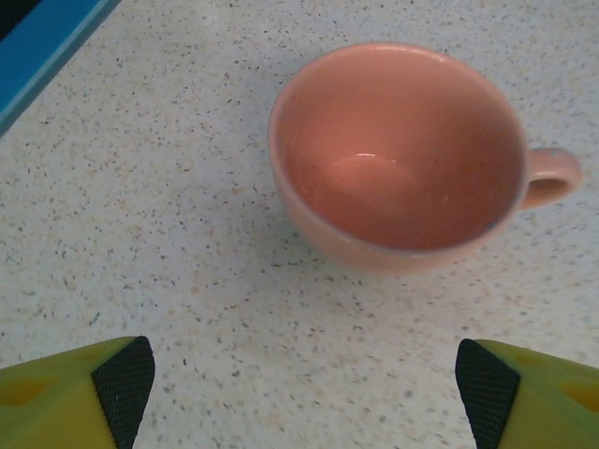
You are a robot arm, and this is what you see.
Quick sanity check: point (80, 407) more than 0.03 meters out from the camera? Yes
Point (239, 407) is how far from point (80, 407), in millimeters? My estimate is 138 millimeters.
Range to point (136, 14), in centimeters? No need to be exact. Its depth is about 31 centimeters.
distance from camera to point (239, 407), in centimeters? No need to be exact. Point (239, 407) sits about 19 centimeters away.
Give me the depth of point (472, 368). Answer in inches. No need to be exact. Roughly 3 inches from the viewpoint.
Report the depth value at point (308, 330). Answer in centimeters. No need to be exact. I'd estimate 20 centimeters.
